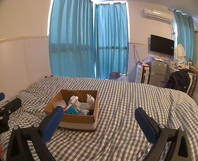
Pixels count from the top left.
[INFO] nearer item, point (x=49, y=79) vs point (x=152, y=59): Point (x=49, y=79).
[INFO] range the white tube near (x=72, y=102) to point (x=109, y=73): 84.6 inches.
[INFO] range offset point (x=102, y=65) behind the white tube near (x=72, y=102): 80.1 inches.
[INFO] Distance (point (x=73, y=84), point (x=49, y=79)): 12.0 inches.
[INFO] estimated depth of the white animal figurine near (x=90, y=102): 14.3 inches.
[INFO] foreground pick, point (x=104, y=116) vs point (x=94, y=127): Point (x=94, y=127).
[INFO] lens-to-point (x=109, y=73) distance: 97.0 inches.
